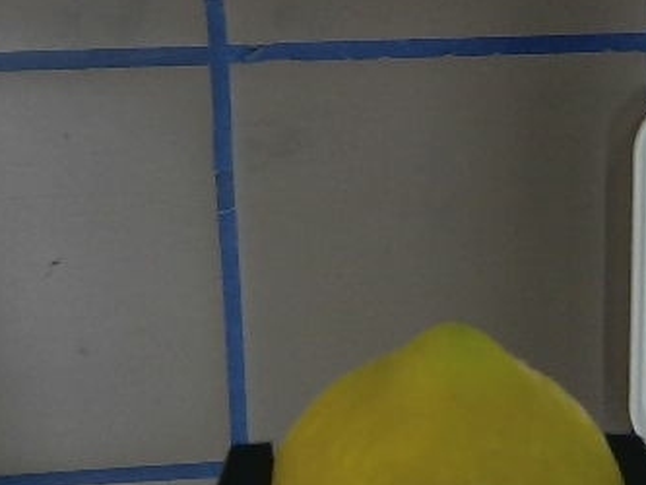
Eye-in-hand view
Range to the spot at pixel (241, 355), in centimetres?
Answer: Depth: 51.9 centimetres.
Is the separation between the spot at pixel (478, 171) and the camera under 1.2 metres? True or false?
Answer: true
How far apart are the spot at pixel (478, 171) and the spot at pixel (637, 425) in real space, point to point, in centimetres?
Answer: About 18.4 centimetres.
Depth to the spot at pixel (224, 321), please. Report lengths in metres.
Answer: Depth: 0.512 metres.
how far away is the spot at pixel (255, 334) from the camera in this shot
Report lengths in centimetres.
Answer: Somewhere near 51.5 centimetres.
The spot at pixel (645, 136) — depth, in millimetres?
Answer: 484 millimetres or so.
